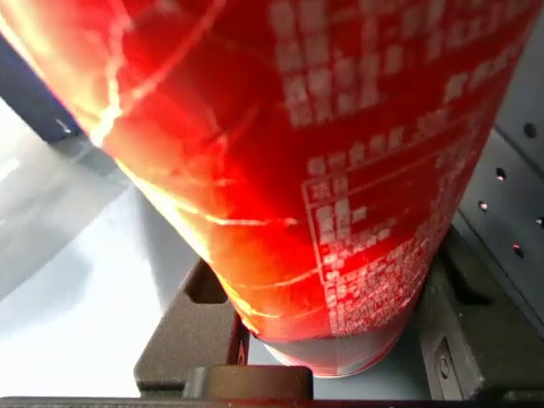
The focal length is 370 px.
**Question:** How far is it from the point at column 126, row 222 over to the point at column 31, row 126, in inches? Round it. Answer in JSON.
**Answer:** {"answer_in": 4}

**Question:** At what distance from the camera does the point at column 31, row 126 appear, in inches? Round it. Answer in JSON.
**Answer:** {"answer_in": 10}

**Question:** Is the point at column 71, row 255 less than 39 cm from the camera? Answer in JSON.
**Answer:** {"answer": true}

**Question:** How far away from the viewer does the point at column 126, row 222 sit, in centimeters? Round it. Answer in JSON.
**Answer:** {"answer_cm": 22}

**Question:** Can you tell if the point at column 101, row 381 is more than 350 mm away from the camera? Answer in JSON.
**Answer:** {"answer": false}

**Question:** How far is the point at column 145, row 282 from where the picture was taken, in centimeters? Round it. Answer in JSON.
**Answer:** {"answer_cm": 20}

